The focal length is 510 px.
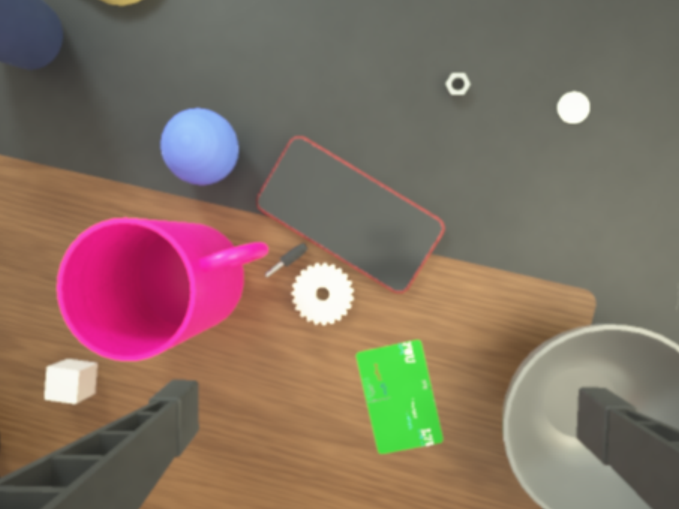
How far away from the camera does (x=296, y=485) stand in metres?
0.42

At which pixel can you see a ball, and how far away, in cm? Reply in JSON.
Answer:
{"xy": [200, 147], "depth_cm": 36.8}

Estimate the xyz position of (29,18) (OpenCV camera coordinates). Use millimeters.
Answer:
(-230, -175, 384)

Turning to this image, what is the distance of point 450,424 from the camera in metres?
0.41

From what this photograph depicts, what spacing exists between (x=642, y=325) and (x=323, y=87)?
1.031ft

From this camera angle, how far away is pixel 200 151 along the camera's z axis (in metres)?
0.37

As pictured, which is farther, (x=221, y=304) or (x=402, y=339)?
(x=402, y=339)

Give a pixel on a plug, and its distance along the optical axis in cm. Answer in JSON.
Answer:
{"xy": [288, 258], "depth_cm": 40.9}

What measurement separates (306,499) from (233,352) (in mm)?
137

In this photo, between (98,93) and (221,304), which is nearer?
(221,304)

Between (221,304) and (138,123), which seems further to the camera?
(138,123)

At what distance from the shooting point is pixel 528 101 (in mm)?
398

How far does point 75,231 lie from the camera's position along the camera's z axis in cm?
43.5

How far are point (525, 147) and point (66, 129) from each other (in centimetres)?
37.7

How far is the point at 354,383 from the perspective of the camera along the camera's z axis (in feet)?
1.37

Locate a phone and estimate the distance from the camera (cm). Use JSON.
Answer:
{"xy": [349, 214], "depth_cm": 40.4}

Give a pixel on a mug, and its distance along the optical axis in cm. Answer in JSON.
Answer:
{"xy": [149, 285], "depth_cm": 42.6}

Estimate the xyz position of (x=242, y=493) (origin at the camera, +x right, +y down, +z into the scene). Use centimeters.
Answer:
(-8.2, 20.1, 42.9)

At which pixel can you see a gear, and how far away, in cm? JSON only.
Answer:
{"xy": [311, 298], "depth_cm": 41.0}

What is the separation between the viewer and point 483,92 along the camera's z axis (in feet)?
1.32

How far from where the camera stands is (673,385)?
1.194 ft

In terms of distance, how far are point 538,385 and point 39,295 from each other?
1.377 ft

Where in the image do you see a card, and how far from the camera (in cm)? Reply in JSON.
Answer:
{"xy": [399, 397], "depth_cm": 41.3}
